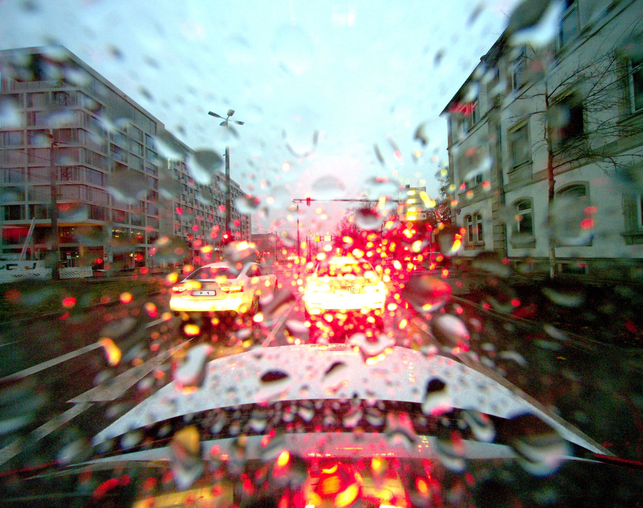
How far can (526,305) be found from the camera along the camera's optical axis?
18.4 feet

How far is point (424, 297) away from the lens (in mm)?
8483

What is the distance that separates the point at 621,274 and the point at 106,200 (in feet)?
206

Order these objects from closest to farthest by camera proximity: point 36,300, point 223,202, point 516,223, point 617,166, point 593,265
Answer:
point 617,166
point 593,265
point 36,300
point 516,223
point 223,202

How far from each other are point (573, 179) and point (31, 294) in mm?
25038

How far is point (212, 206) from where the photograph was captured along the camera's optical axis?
260 ft

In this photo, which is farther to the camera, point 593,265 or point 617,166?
point 593,265

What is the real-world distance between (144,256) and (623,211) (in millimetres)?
66955

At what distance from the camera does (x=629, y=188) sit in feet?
25.3

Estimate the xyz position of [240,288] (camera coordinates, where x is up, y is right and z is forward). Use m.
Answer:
(-0.79, -1.89, 5.35)

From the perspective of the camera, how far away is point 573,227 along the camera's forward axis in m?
9.77

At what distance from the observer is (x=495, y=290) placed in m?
6.74

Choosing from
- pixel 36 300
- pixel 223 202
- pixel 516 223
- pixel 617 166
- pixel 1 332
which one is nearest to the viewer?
pixel 1 332

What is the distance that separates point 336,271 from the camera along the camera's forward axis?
5006mm

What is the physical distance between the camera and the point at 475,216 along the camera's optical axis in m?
15.7

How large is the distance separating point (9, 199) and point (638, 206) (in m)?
71.2

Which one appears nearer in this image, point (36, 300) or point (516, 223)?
point (36, 300)

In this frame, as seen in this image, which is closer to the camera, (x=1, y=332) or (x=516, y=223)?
(x=1, y=332)

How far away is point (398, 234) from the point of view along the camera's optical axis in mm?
16535

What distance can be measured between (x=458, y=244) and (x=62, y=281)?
30.4 metres

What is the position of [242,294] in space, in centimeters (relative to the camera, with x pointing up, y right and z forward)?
(-92, -186, 539)

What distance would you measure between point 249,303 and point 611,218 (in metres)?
12.0

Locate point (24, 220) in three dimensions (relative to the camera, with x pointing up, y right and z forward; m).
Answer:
(5.33, -50.48, 40.23)
